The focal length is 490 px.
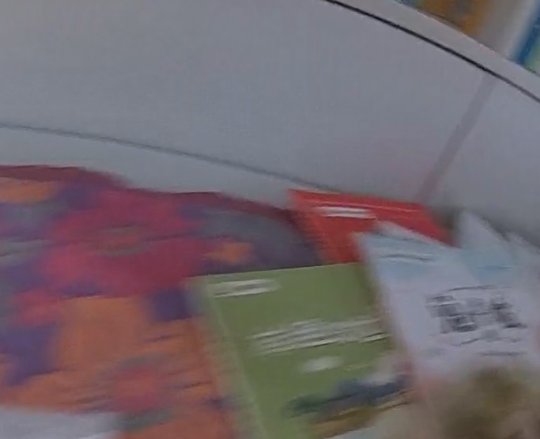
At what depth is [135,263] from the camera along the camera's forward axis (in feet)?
0.932

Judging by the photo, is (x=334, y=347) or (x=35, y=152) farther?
(x=35, y=152)

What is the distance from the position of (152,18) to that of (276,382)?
283mm

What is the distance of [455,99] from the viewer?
416 millimetres

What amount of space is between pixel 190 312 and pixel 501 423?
0.204m

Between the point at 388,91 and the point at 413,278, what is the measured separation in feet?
0.564

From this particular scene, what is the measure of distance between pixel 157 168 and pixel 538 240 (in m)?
0.434

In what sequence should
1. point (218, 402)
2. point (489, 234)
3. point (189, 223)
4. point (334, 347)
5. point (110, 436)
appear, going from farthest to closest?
1. point (489, 234)
2. point (189, 223)
3. point (334, 347)
4. point (218, 402)
5. point (110, 436)

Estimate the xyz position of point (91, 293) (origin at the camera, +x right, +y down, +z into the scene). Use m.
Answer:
(-0.099, 0.039, 0.254)

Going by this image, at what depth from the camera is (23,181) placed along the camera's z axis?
0.317 metres

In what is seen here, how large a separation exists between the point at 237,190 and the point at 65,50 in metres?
0.185

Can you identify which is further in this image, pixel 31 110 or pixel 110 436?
pixel 31 110

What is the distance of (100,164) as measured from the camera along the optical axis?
0.378 meters

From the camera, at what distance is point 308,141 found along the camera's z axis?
17.12 inches

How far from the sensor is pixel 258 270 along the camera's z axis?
31.6 cm

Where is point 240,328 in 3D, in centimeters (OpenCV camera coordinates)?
(-1.6, 6.0, 26.2)

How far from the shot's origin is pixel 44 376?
208 millimetres

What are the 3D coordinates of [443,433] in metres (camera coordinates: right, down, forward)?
(0.102, 0.112, 0.242)

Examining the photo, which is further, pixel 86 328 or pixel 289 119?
pixel 289 119

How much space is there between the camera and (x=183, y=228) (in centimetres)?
32.9

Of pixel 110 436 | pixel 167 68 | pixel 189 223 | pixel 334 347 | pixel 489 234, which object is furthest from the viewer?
pixel 489 234

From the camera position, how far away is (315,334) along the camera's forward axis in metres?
0.274

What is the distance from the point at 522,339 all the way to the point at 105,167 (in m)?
0.349
